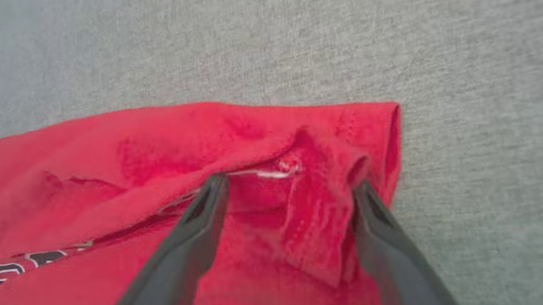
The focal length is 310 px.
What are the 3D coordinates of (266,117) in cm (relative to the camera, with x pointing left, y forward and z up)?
(0.2, 11.7, 1.3)

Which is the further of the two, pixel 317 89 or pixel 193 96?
pixel 193 96

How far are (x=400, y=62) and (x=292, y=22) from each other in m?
0.047

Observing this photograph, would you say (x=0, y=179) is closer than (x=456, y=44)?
No

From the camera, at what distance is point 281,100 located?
0.122 m

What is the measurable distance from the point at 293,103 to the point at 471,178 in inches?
2.58

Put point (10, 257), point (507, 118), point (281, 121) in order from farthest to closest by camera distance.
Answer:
point (10, 257), point (281, 121), point (507, 118)

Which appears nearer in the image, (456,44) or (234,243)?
(456,44)

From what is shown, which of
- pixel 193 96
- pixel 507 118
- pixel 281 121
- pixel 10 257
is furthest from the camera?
pixel 10 257

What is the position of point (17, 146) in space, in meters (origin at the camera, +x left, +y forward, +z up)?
(0.161, 0.192, 0.004)

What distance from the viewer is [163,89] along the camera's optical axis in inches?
6.01

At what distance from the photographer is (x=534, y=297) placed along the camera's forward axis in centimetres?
8.2

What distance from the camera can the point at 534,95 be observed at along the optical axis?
87 millimetres

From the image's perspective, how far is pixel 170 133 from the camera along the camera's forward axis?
130mm

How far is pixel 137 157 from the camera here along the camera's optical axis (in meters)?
0.136

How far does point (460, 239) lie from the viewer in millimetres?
92

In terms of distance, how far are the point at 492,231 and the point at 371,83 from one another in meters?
0.060

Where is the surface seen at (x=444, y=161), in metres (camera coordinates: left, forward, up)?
(-0.055, 0.096, -0.003)

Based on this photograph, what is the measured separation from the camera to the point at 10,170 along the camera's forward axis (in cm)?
19.2

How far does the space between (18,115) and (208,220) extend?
0.217 metres

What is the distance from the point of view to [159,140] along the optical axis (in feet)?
0.432

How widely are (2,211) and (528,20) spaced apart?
10.75 inches

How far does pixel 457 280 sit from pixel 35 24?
0.309 meters
